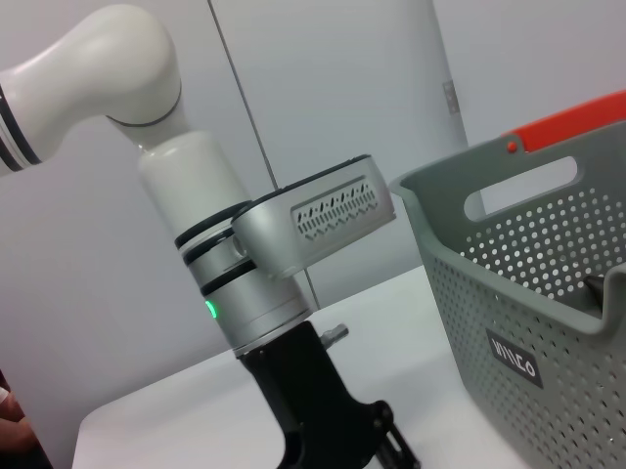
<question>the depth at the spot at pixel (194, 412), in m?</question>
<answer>Looks like 0.641 meters.</answer>
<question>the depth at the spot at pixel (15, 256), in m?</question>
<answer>Looks like 0.708 meters.</answer>
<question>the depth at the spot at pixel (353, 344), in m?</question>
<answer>Looks like 0.666 meters.</answer>
